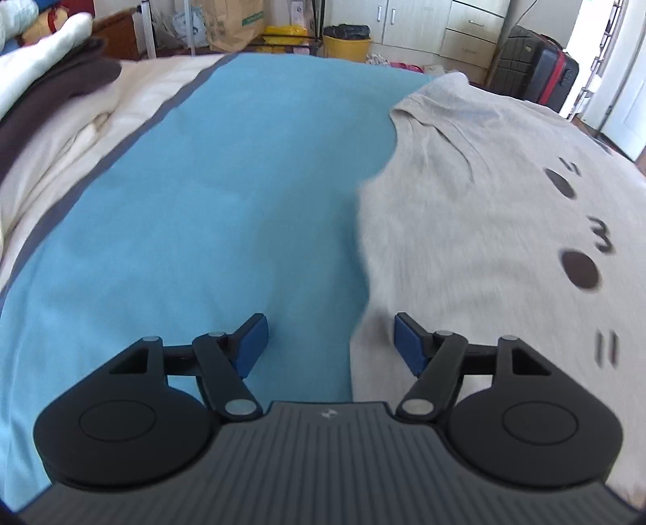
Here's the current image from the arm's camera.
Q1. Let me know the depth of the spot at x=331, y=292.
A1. 19cm

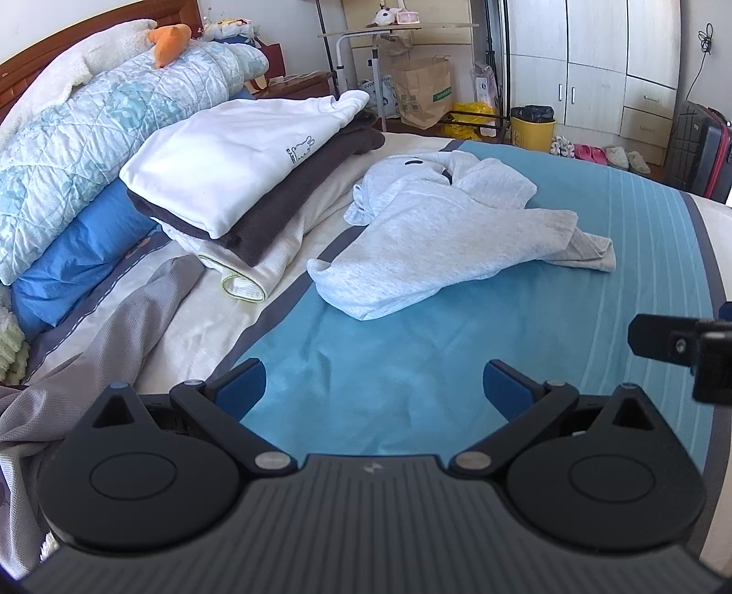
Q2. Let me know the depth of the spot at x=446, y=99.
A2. 151cm

